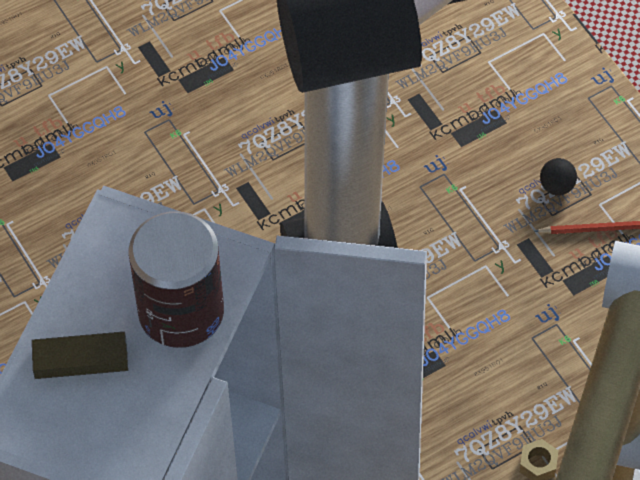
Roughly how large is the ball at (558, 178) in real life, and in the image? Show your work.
True span ≈ 4.2 cm
Edges: (558, 158), (558, 195)
Span in pixels = 195 - 158 = 37 px
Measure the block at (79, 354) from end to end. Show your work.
True span ≈ 7.9 cm
Edges: (32, 359), (126, 351)
Span in pixels = sqrt((126 - 32)^2 + (359 - 351)^2) = 94 px
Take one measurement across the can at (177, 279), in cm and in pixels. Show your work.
True span ≈ 7.2 cm
Edges: (133, 284), (220, 275)
Span in pixels = sqrt((220 - 133)^2 + (284 - 275)^2) = 87 px
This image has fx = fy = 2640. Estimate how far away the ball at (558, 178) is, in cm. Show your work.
Distance = focal length * true span / span in pixels = 2640 * 4.2 / 37 = 299.7 cm
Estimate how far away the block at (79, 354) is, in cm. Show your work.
Distance = focal length * true span / span in pixels = 2640 * 7.9 / 94 = 221.9 cm
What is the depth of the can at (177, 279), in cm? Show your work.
Distance = focal length * true span / span in pixels = 2640 * 7.2 / 87 = 218.5 cm
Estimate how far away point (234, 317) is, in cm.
226.8
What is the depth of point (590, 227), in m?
3.000
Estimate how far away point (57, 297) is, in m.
2.281
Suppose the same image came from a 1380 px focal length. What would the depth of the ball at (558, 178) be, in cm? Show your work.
Distance = focal length * true span / span in pixels = 1380 * 4.2 / 37 = 156.6 cm
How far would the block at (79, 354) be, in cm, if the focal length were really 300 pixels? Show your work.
Distance = focal length * true span / span in pixels = 300 * 7.9 / 94 = 25.2 cm
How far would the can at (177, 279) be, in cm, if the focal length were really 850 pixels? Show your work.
Distance = focal length * true span / span in pixels = 850 * 7.2 / 87 = 70.3 cm
